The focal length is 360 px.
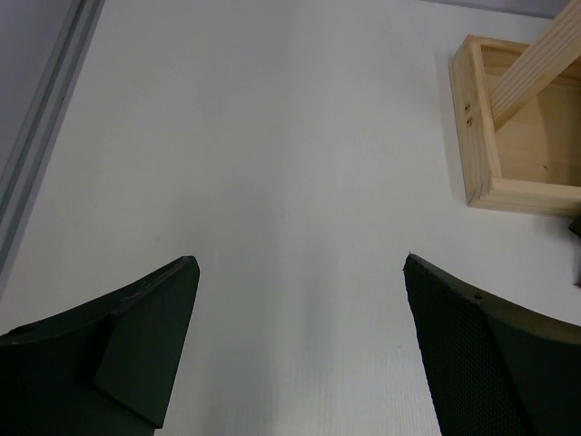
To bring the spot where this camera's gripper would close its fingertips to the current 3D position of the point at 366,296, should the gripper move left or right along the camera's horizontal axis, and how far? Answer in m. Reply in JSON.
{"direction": "right", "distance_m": 0.075}

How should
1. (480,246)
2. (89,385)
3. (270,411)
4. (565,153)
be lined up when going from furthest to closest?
(565,153) > (480,246) > (270,411) > (89,385)

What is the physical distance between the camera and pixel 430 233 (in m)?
0.42

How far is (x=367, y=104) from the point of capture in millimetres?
477

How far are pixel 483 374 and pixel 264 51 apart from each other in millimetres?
498

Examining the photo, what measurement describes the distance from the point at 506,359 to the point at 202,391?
315mm

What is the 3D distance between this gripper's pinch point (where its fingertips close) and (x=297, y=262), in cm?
23.7

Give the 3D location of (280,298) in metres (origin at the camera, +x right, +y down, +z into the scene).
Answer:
(-0.016, 0.083, 0.368)

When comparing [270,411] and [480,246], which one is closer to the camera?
[270,411]

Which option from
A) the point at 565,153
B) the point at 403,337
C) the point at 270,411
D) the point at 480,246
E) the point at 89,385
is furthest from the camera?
the point at 565,153

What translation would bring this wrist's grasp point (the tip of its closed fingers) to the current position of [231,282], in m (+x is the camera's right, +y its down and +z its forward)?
(-0.067, 0.048, 0.219)

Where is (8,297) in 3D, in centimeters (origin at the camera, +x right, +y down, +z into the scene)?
(-27.9, 7.7, 34.1)

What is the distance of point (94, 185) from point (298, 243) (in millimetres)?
235

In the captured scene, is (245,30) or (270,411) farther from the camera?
(245,30)

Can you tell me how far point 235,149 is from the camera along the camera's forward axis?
0.43 meters

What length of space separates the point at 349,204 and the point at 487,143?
177 millimetres

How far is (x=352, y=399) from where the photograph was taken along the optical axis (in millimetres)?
340

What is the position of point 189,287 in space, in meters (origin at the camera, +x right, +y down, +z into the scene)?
(-0.042, 0.027, 0.139)

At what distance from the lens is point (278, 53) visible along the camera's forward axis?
1.619 feet

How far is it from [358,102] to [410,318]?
284 mm

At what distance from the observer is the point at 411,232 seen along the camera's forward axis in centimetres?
41.4

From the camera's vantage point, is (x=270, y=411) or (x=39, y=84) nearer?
(x=270, y=411)

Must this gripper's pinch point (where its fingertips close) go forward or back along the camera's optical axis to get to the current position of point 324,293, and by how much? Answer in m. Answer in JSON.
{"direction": "forward", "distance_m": 0.226}

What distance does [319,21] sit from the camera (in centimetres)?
52.7

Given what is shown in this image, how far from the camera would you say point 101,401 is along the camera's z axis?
8.0 cm

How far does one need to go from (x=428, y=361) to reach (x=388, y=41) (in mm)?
524

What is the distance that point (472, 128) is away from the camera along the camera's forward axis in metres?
0.44
